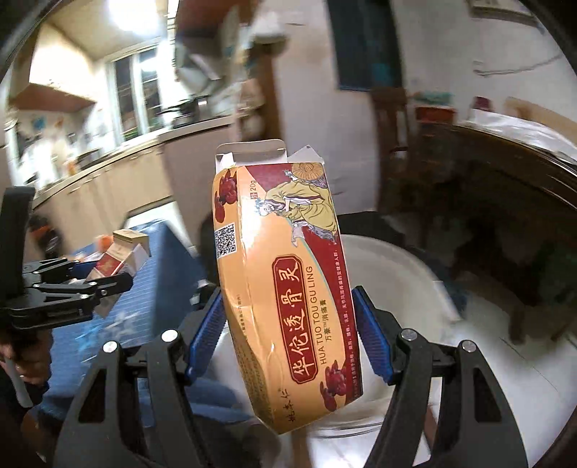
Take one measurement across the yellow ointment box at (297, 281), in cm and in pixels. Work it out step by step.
Physical size ≈ 6.0 cm
Endpoints: (222, 295), (346, 272)
Apparent size = √((346 - 222)² + (295 - 272)²) = 126 px
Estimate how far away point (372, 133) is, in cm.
118.9
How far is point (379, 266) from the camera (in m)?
0.29
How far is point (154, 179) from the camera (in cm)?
223.9
